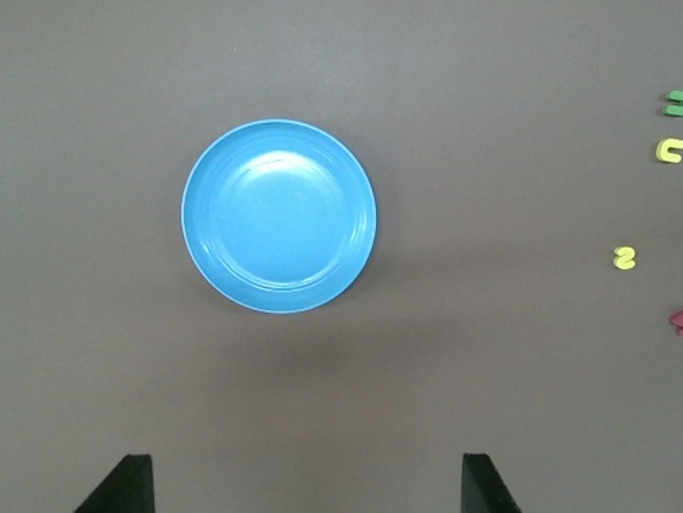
What is the distance between the camera and the blue plate near x=279, y=213 in meters?
Answer:
From where the picture was taken, the blue plate near x=279, y=213 is about 0.546 m away.
What lateral offset do the fingertips have to make up to be aligned with the blue plate near x=279, y=213 in meters?
Answer:
Measured sideways from the fingers, the position of the blue plate near x=279, y=213 is 0.056 m to the left.
